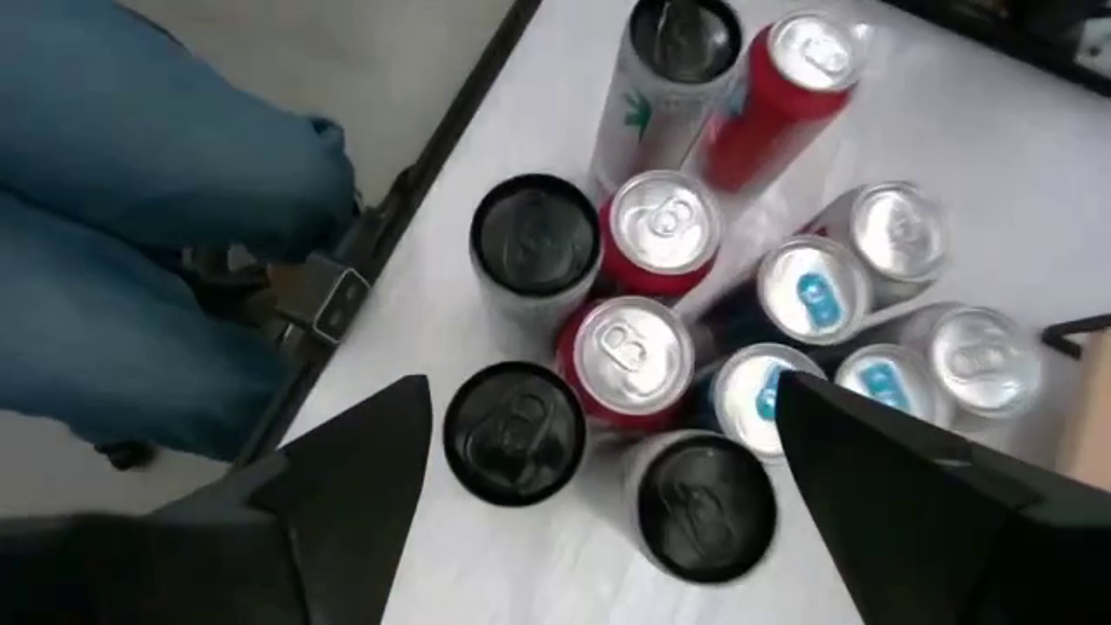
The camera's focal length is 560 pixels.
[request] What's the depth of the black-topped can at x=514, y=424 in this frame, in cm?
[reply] approximately 21.7 cm
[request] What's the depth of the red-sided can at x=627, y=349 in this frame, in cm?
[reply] approximately 25.5 cm
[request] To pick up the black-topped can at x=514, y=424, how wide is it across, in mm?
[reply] approximately 54 mm
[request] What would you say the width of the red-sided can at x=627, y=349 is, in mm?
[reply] approximately 61 mm
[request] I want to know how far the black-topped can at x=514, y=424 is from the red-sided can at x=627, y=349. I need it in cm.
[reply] approximately 6.7 cm
